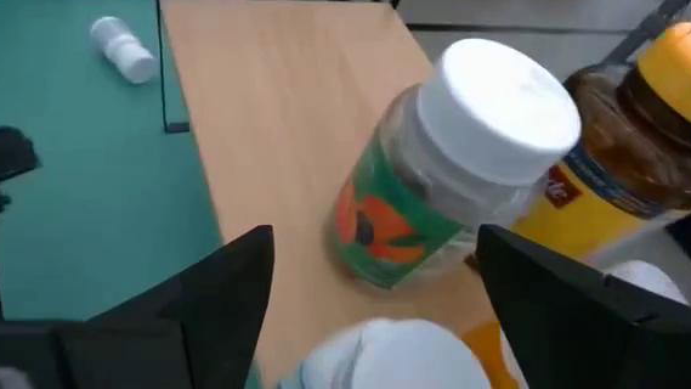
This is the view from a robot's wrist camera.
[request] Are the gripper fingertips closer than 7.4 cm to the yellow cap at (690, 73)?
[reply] No.
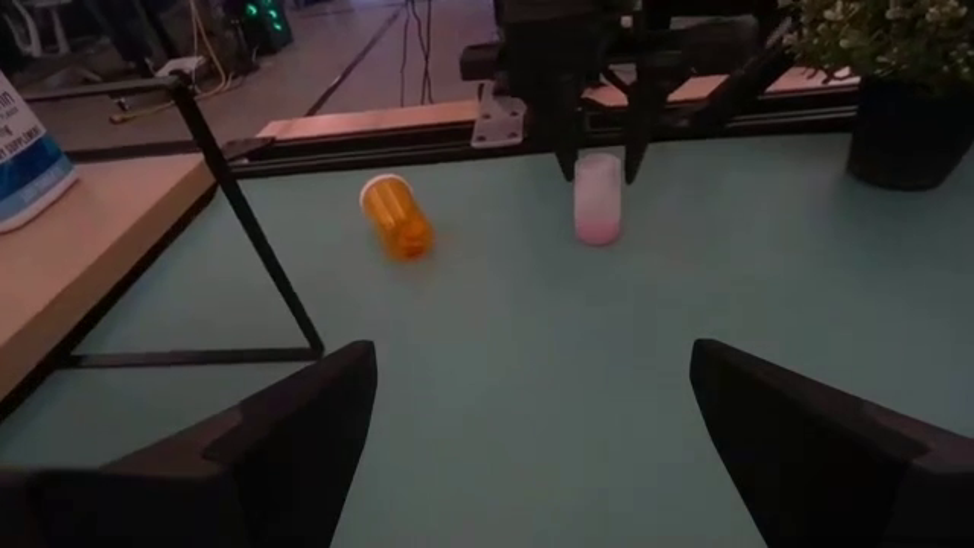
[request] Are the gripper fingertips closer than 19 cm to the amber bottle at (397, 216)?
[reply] No.
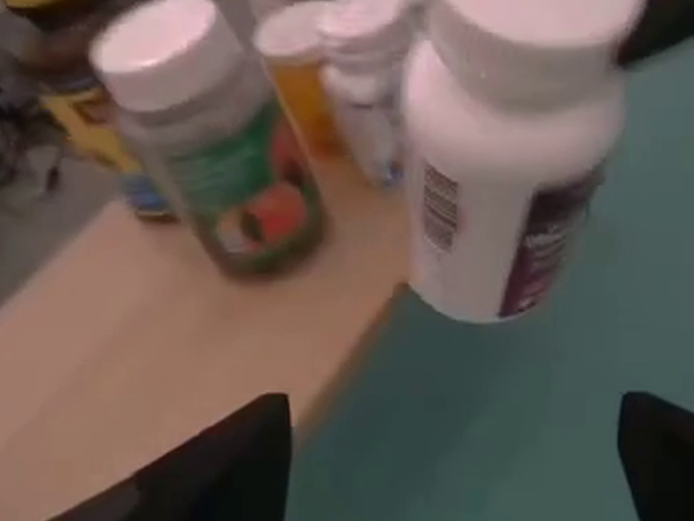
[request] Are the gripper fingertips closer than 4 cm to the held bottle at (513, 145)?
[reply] No.
